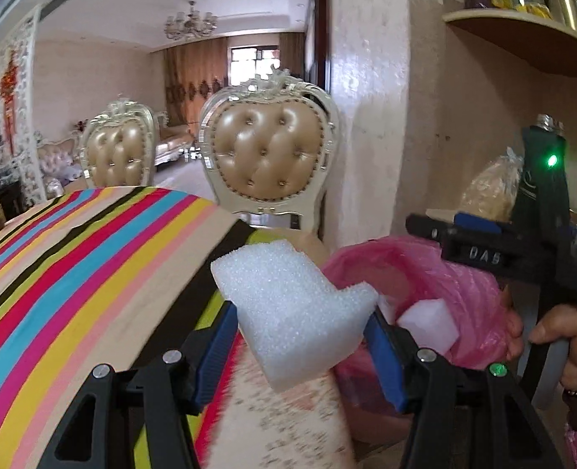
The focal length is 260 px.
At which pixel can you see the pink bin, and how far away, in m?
[461, 298], 0.278 m

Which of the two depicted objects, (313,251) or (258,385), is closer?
(258,385)

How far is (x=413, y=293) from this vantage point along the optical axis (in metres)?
0.330

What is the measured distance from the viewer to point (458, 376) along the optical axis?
0.061 m

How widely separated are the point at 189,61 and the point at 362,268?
574.6 centimetres

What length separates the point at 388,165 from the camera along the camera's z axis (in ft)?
1.548

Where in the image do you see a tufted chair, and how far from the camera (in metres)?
(268, 155), 0.899 metres

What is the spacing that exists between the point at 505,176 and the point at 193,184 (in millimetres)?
3314

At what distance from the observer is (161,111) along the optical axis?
4.652 m

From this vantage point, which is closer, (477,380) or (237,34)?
(477,380)

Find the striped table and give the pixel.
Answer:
[71,285]

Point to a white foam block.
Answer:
(291, 306)

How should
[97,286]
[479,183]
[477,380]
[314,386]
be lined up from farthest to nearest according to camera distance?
[479,183] > [97,286] > [314,386] > [477,380]

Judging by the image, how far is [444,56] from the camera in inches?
11.41

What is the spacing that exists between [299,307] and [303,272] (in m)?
0.025

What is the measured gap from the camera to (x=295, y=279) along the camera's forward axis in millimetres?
133

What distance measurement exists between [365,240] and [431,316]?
16.48 inches

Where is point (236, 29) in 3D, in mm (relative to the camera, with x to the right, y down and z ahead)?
(-964, -3626, 3455)

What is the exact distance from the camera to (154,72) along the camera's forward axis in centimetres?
410.7

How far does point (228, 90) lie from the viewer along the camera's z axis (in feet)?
2.874

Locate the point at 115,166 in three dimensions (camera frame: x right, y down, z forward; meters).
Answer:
(-0.849, -0.338, 1.031)
